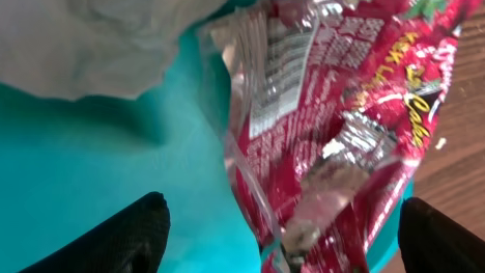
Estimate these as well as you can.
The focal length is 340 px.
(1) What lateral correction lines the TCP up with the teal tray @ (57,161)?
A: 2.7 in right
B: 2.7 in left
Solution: B
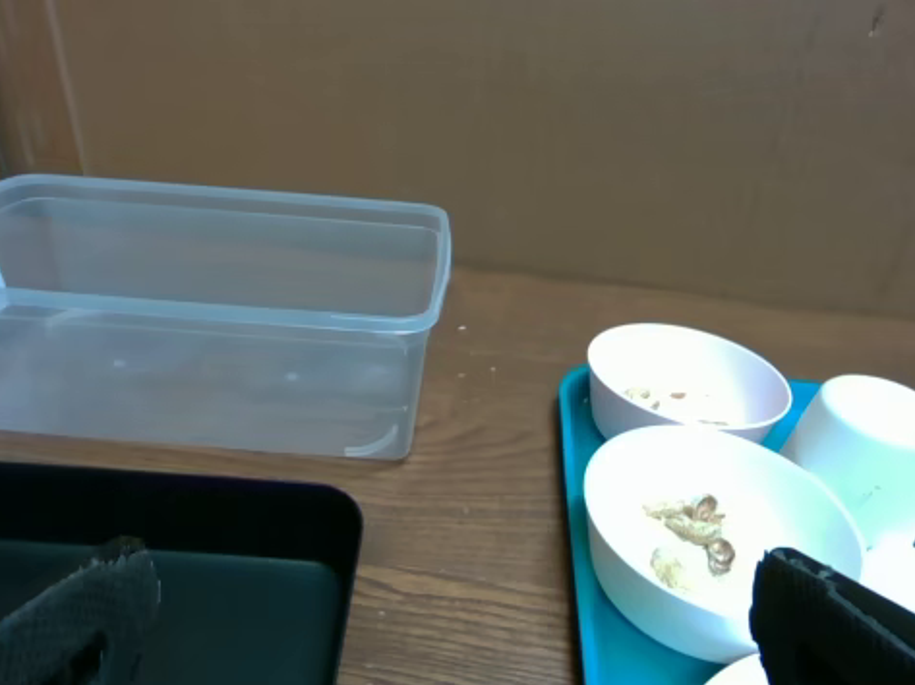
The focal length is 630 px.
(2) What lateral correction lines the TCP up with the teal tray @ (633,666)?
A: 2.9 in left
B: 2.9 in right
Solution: B
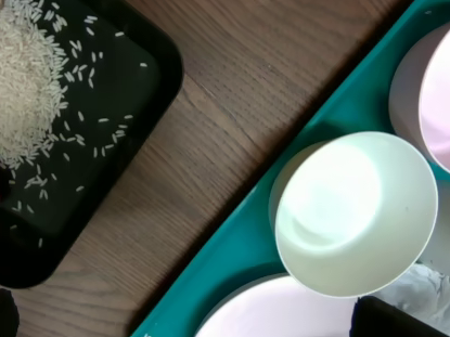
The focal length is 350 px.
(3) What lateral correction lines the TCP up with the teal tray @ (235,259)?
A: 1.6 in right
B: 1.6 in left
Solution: A
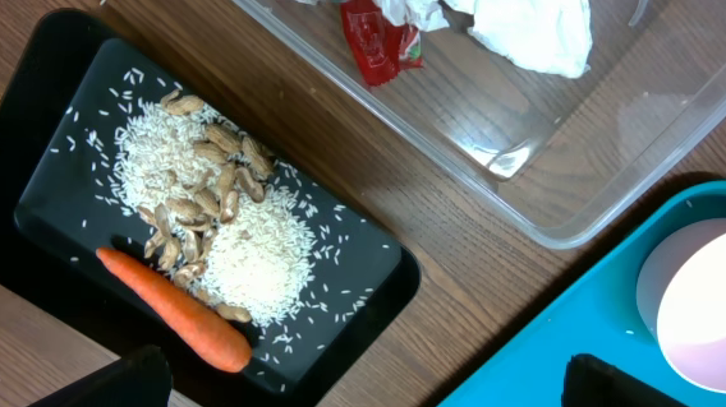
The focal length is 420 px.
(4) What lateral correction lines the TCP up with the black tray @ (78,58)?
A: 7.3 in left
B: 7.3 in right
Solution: A
